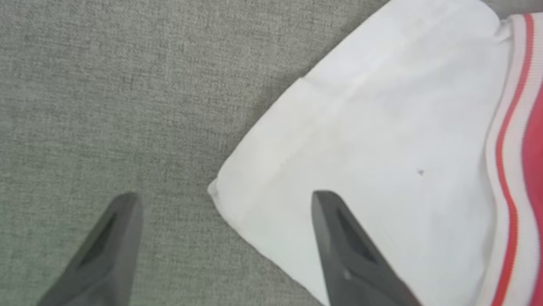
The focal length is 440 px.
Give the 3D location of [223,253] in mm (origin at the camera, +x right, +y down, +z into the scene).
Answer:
(-17, 36, 155)

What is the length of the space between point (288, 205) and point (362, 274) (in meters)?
0.079

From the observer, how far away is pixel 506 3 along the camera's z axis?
19.7 cm

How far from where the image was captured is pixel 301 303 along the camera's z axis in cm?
16.3

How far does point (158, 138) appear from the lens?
5.90 inches

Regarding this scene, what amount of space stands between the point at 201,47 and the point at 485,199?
0.416 feet

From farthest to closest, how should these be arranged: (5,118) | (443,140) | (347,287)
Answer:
(443,140)
(5,118)
(347,287)

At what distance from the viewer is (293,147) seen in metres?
0.160

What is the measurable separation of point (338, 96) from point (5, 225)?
0.123 m

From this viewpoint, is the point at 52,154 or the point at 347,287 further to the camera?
the point at 52,154

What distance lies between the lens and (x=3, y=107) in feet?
0.448

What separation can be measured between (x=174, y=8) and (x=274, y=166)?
0.225 feet

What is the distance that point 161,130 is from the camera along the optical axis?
150 mm

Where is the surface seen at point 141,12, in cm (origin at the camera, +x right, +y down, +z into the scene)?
(-4.7, -5.1, 15.2)

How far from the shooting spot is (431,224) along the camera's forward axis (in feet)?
0.576

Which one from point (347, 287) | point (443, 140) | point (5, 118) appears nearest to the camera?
point (347, 287)

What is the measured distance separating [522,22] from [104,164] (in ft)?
0.587

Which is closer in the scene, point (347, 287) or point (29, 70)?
point (347, 287)

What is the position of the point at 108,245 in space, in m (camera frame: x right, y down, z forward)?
(-0.032, 0.018, 0.084)

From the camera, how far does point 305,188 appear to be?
6.33 inches

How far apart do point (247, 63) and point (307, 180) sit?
0.160 ft

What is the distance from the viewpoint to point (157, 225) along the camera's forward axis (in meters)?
0.148
